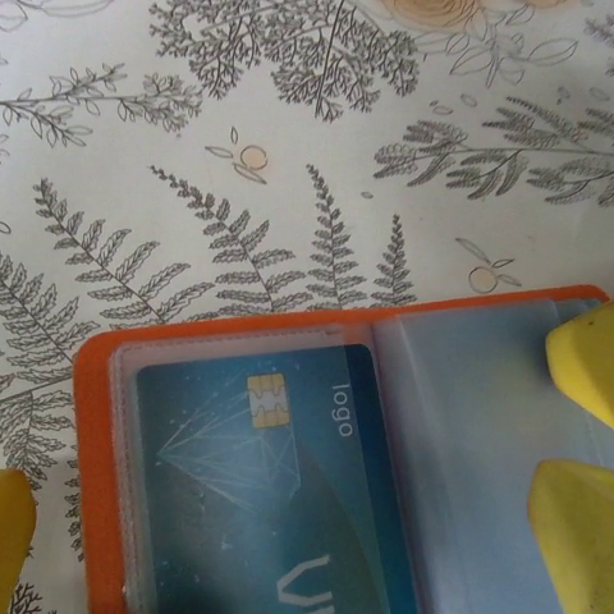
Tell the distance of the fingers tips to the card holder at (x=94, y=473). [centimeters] 3.9 cm.
